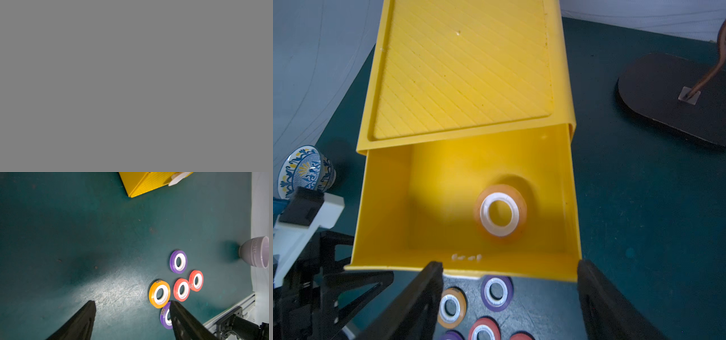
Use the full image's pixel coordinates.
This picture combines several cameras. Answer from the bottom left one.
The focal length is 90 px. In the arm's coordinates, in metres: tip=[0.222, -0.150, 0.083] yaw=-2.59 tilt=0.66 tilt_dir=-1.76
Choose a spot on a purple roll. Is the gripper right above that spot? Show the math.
Purple roll: at (164, 316)
Going straight down, the gripper lands at: (114, 285)
Error right in the image ≈ 0.111 m
Error up in the image ≈ -0.079 m
Image right, in the arm's axes = (cos(yaw), sin(yaw)) = (cos(-2.59), sin(-2.59)) = (-0.852, -0.524)
Image up, in the arm's axes = (-sin(yaw), cos(yaw)) = (0.524, -0.852)
Move = error right × image right + error up × image up = 0.111 × (-0.852, -0.524) + (-0.079) × (0.524, -0.852) = (-0.136, 0.009) m
Target = tip + move = (0.222, -0.150) + (-0.136, 0.009) = (0.086, -0.141) m
Distance to move = √((-0.136)² + 0.009²) = 0.136 m
Lined up (within 0.02 m)? 0.136 ≥ 0.02, so no
